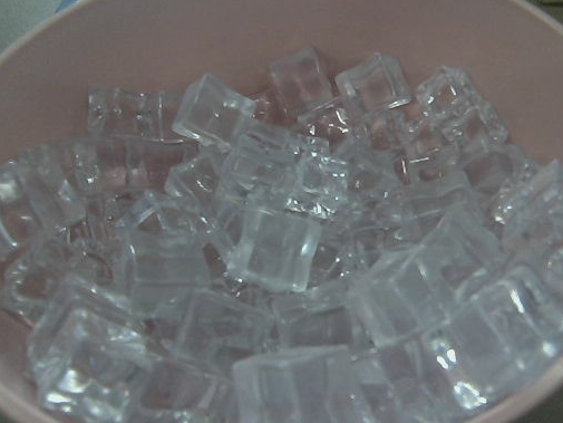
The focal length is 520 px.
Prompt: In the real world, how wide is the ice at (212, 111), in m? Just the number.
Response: 0.024

